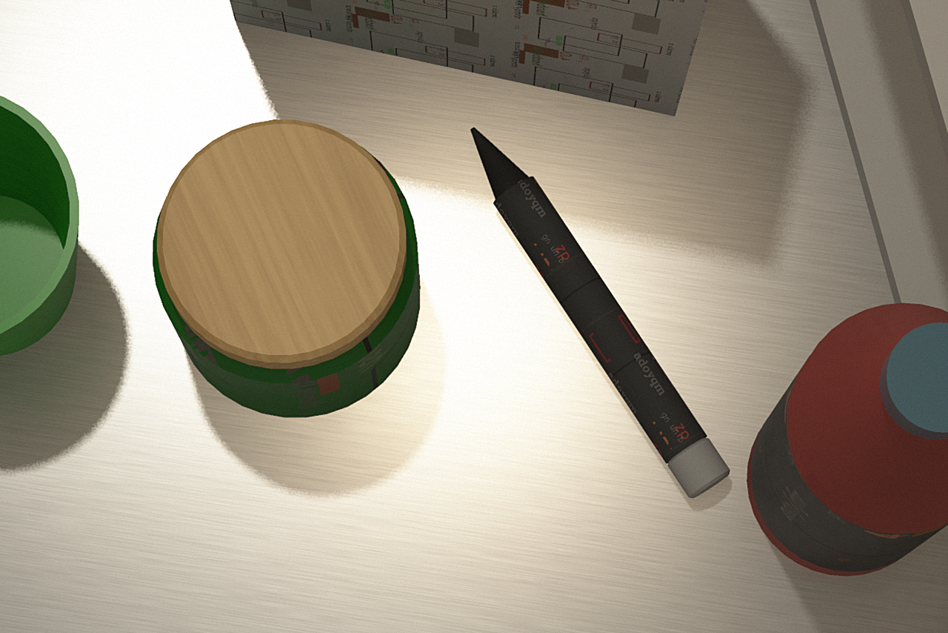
Guess how far the marker at pixel <602, 323> is from the lens. [centimeters]
About 96.8 cm.

Guess how far pixel <936, 481> is from the lens. [centimeters]
About 81.2 cm.

Guess how far pixel <421, 471> is from the lens. [centimeters]
About 97.5 cm.

Guess how far pixel <703, 264> is from the lens. [centimeters]
About 98.9 cm.

Guess how far the jar at pixel <289, 267> is from the lens. [centimeters]
About 89.1 cm.

Guess how far pixel <341, 162> is from the lens. [centimeters]
About 89.7 cm.

The marker at pixel <602, 323> is how far from the jar at pixel <289, 267>? [centimeters]
It's about 12.8 cm.

How far away from the viewer does pixel <7, 506> sit? [centimeters]
It's about 97.2 cm away.

